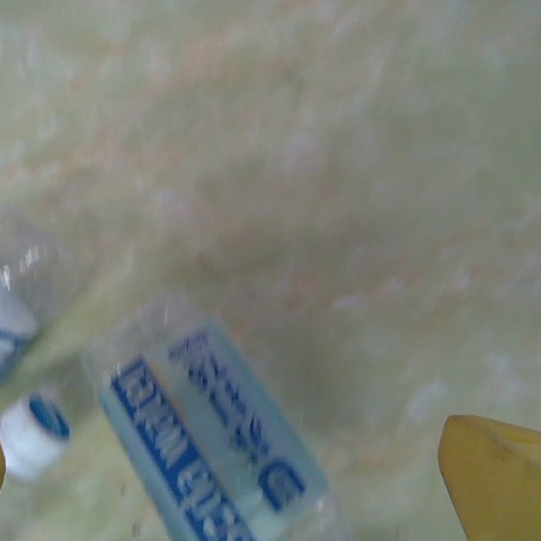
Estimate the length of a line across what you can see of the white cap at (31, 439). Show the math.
Physical span ≈ 3.0 cm
Edges: (4, 412), (54, 461)
Apparent span = sqrt((54 - 4)^2 + (461 - 412)^2) = 70 px
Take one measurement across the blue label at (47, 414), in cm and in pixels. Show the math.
Physical span ≈ 2.5 cm
Edges: (30, 397), (69, 436)
Apparent span = sqrt((69 - 30)^2 + (436 - 397)^2) = 55 px
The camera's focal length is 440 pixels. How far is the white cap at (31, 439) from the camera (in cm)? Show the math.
Depth = focal length * physical span / apparent span = 440 * 3.0 / 70 = 18.9 cm
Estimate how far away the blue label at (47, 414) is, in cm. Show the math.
Depth = focal length * physical span / apparent span = 440 * 2.5 / 55 = 20.0 cm
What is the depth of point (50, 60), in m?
0.319
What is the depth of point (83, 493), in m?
0.212
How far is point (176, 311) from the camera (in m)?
0.179
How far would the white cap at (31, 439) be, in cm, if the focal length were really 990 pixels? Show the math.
Depth = focal length * physical span / apparent span = 990 * 3.0 / 70 = 42.4 cm
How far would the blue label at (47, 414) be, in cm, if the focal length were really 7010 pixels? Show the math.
Depth = focal length * physical span / apparent span = 7010 * 2.5 / 55 = 318.6 cm
